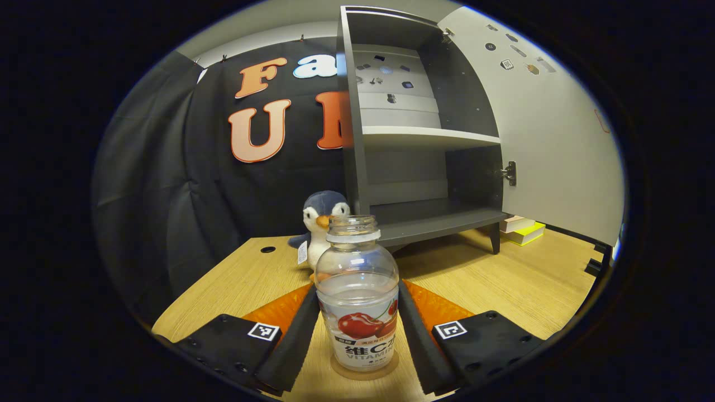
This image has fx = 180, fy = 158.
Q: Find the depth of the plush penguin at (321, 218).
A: Approximately 336 millimetres.
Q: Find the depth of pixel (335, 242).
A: Approximately 118 millimetres.
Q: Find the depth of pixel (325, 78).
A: Approximately 634 millimetres.
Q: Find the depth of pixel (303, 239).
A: Approximately 393 millimetres.
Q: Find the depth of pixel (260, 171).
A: Approximately 675 millimetres.
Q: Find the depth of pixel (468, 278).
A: Approximately 299 millimetres.
